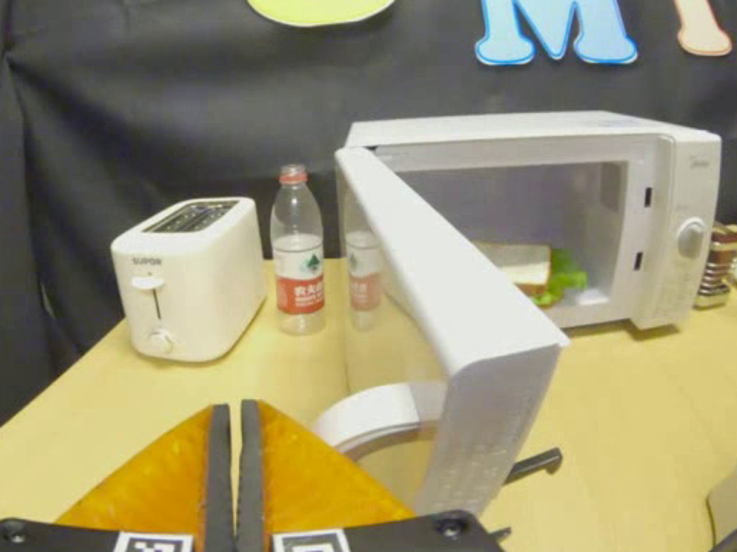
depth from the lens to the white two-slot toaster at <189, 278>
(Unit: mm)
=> Somewhere near 476 mm.
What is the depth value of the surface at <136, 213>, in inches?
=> 31.4 in, roughly.
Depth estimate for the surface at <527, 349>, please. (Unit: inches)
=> The camera is 4.7 in from the surface at <527, 349>.
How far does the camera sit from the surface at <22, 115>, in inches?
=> I'd say 25.6 in.
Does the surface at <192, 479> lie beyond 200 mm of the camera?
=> no
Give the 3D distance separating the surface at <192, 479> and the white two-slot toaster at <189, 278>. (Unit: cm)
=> Estimated: 40.9 cm.
